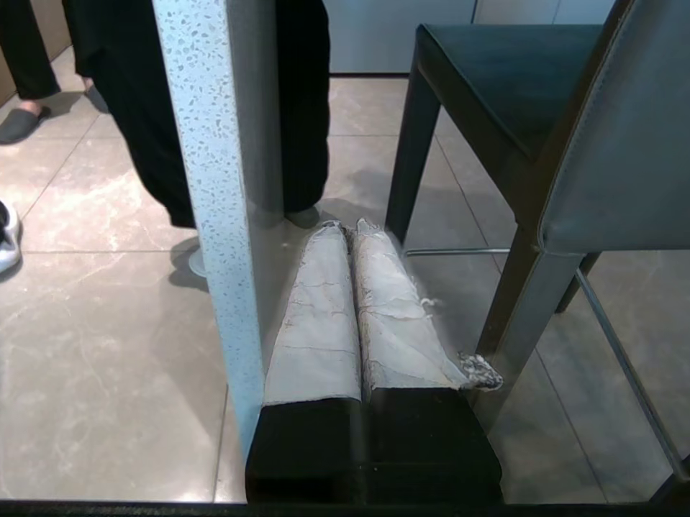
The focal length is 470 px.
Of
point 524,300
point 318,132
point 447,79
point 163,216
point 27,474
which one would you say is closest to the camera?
point 524,300

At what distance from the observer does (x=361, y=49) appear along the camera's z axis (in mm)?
1918

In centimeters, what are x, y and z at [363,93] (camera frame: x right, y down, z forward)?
(6.9, -65.2, 186.4)

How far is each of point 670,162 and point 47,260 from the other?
118.8cm

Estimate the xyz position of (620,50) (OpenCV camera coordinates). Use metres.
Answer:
(0.147, -0.111, 0.263)

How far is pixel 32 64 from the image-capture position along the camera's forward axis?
1.527 meters

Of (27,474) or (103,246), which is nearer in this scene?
(27,474)

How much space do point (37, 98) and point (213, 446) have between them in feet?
5.047

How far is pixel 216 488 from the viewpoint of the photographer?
0.698m

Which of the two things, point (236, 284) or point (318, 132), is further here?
point (318, 132)

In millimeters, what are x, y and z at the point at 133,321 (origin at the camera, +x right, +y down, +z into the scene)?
(-443, 131, 938)

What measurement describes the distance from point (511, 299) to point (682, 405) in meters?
0.706

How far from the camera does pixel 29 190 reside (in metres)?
1.283

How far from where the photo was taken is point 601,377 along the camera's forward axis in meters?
0.912

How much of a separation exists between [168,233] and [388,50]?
4.114 feet

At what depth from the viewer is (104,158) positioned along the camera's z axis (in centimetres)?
144.0

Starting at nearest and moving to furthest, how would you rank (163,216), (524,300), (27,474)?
(524,300) → (27,474) → (163,216)

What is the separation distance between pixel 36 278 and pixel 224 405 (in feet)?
1.886

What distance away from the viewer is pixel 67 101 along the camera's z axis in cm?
175.5

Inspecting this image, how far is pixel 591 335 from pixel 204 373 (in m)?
0.778

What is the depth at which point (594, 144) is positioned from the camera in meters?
0.292

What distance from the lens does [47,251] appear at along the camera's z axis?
1086 mm

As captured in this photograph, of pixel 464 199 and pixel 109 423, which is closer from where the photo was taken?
pixel 109 423
